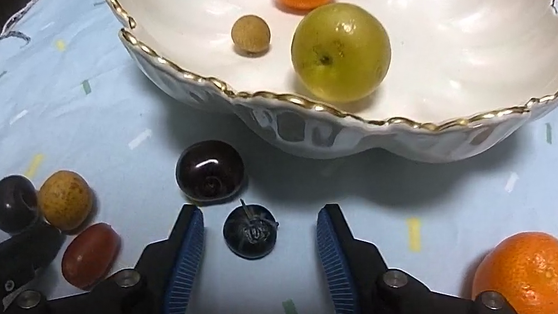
Prompt: Nudge the longan a little rightward in the picture: are the green apple and the longan then closer together or further apart?
Response: closer together

Prompt: Sweeping across the picture rightward, which of the green apple or the longan gets touched first?
Response: the longan

Prompt: When sorting by increasing size, is it an error if the green apple comes later than the longan?
Response: no

